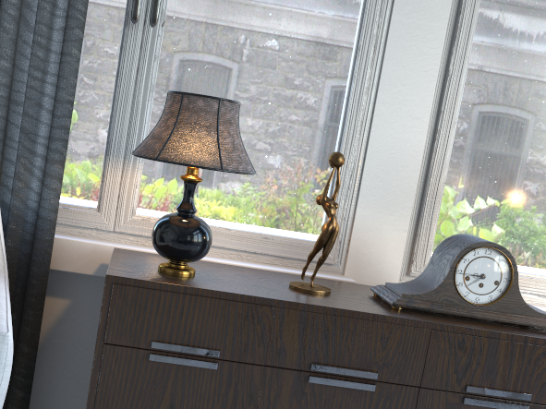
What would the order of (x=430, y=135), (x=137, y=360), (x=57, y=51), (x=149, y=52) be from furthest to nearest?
1. (x=430, y=135)
2. (x=149, y=52)
3. (x=57, y=51)
4. (x=137, y=360)

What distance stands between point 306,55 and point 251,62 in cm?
15

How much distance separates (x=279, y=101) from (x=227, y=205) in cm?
31

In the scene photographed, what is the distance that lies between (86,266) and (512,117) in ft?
3.97

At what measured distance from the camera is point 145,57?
2107 mm

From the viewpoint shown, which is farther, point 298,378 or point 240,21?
point 240,21

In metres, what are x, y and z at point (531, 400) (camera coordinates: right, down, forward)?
(0.56, 0.42, 1.82)

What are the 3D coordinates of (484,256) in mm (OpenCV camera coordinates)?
(467, 116, 1868)

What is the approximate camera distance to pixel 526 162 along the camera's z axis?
2.31 metres

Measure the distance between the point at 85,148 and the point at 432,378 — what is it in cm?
105

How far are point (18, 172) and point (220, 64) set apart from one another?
599mm

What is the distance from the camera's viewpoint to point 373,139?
2222mm

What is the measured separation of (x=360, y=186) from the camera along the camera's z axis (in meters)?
2.23

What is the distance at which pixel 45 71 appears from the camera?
1.97m

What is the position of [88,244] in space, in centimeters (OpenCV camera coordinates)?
(-47, 10, 206)

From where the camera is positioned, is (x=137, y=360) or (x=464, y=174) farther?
(x=464, y=174)

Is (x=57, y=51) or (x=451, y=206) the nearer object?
(x=57, y=51)

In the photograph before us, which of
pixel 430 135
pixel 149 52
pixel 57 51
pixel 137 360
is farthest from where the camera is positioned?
pixel 430 135

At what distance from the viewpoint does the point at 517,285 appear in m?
1.88

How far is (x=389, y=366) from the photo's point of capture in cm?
177

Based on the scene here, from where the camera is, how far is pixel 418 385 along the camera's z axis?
1.78 meters

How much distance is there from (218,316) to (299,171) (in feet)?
2.10

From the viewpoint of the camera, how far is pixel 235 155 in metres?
1.73
